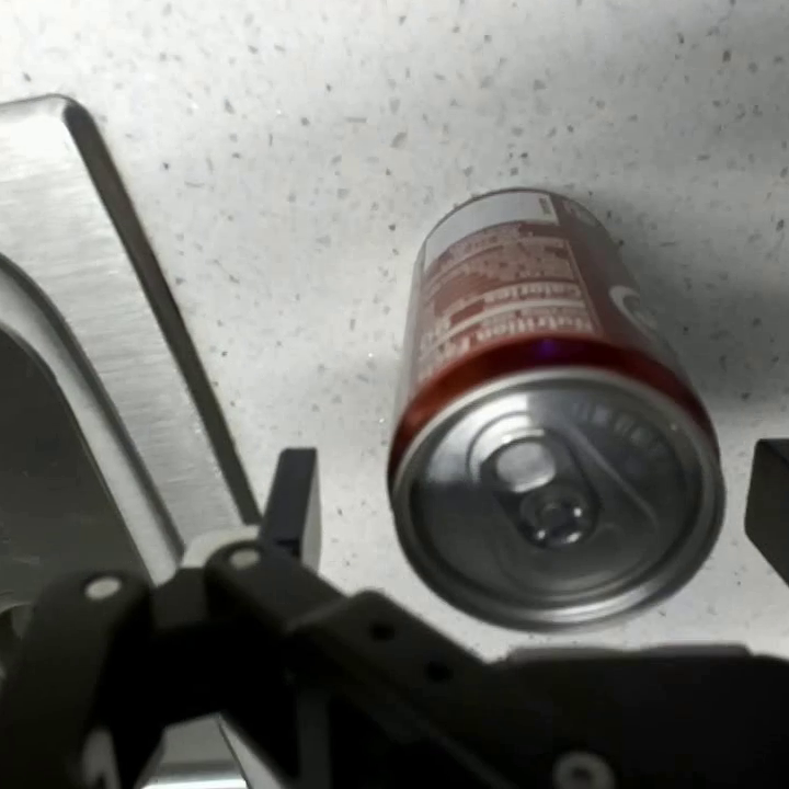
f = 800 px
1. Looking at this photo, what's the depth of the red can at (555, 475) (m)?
roughly 0.128 m
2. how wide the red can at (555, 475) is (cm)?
roughly 4.7 cm
